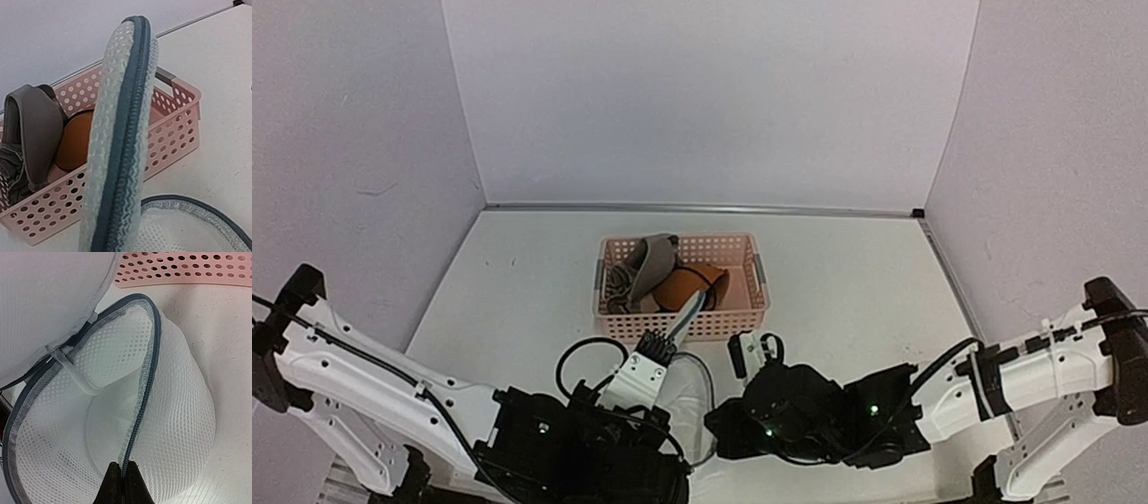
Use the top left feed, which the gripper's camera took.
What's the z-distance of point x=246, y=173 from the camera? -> approx. 34.8 centimeters
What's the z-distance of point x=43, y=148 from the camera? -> approx. 38.6 centimeters
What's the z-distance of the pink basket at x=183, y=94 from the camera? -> approx. 38.3 centimeters
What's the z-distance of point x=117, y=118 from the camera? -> approx. 7.0 centimeters
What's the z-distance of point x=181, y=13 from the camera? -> approx. 77.7 centimeters
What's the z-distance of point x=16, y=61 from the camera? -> approx. 66.8 centimeters
